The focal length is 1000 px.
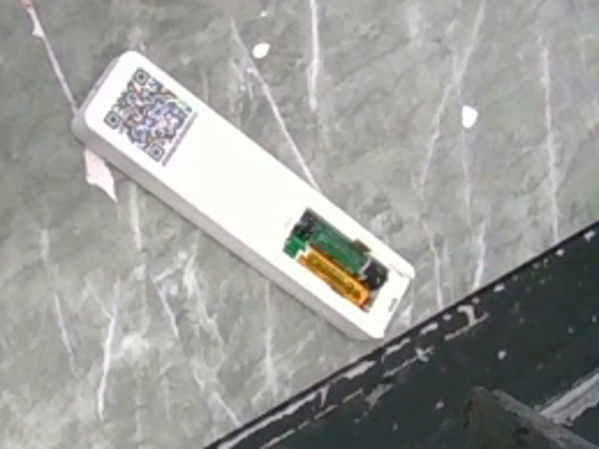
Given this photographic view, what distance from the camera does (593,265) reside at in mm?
490

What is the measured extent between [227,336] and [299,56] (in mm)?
121

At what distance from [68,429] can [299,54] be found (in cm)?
18.0

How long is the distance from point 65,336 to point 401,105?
7.09 inches

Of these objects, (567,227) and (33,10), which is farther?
(567,227)

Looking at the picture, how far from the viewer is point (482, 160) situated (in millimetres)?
464

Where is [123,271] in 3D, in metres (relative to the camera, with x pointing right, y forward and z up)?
(-0.067, 0.375, -0.018)

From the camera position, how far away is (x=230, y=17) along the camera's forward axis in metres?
0.408

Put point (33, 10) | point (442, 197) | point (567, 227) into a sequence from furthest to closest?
point (567, 227) > point (442, 197) > point (33, 10)

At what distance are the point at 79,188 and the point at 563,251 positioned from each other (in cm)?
23.6

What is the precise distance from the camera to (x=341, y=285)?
15.73 inches

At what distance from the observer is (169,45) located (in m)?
0.394

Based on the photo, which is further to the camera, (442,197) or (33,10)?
(442,197)

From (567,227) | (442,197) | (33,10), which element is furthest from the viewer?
(567,227)

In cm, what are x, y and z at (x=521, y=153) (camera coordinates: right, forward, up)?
(10.1, 47.6, 3.2)

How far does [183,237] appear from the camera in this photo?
1.275 ft

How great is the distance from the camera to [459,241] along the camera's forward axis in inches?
17.83

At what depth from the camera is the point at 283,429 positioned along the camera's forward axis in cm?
40.0

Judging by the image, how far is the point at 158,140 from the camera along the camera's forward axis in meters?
0.365

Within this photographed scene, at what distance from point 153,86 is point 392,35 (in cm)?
12.7

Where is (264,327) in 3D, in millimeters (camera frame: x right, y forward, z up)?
(-15, 402, -42)

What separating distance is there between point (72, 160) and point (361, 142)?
12.8cm
